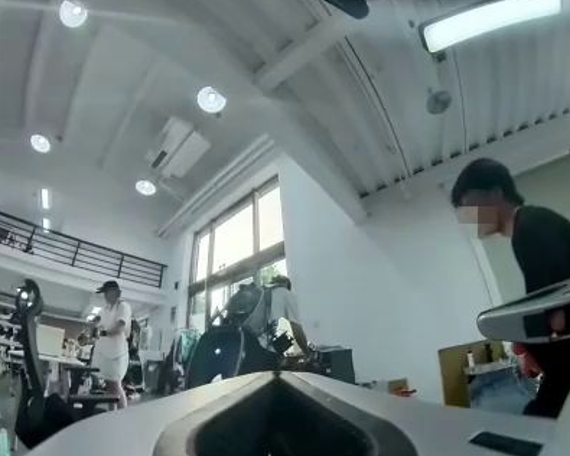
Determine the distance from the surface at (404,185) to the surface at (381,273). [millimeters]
About 1134 mm.

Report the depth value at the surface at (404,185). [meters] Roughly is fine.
About 2.59 m from the camera.

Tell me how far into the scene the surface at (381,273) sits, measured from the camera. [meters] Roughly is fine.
The depth is 2.45 m.

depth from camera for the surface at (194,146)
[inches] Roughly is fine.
189 in.

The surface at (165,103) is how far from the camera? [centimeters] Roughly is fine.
The camera is 432 cm from the surface at (165,103).

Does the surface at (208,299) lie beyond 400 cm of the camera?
Yes.

